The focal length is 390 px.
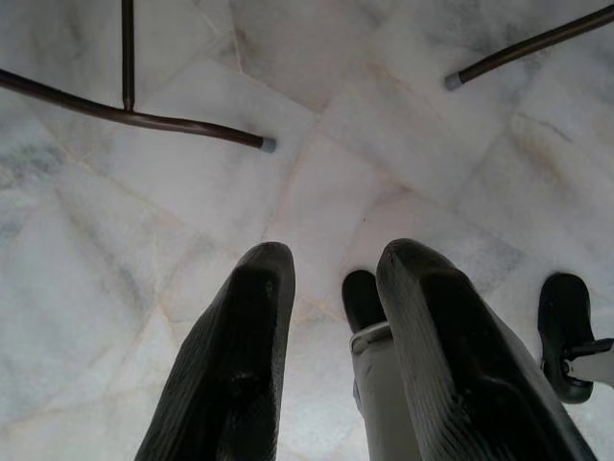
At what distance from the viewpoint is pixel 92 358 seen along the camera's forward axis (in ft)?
2.323

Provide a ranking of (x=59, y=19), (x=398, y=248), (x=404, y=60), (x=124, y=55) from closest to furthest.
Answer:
(x=398, y=248), (x=124, y=55), (x=404, y=60), (x=59, y=19)

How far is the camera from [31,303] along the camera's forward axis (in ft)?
2.393

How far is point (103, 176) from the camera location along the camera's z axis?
735 millimetres

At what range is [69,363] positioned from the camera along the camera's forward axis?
2.336 ft

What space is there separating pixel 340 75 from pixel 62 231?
0.595 metres

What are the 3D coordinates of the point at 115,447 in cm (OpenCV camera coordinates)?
(-34.9, 38.6, 69.2)

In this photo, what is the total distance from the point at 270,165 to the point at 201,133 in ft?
0.439

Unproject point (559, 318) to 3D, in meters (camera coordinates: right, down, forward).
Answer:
(0.393, 0.138, 0.612)

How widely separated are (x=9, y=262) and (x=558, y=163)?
101.4 centimetres

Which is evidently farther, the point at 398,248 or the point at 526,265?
the point at 526,265

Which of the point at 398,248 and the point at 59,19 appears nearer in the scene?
the point at 398,248

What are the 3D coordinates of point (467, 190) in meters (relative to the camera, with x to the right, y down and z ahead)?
(0.267, -0.069, 0.661)

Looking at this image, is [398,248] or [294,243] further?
[294,243]

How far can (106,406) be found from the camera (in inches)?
27.51

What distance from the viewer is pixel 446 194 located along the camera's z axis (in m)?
0.664

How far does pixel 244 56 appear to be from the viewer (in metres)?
0.725

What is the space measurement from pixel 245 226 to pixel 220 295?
628 millimetres

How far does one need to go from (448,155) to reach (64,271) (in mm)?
731

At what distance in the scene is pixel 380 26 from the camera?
2.301ft

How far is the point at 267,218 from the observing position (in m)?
0.692

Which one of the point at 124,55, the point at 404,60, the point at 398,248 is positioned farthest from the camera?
the point at 404,60

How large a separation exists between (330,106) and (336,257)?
0.889 ft
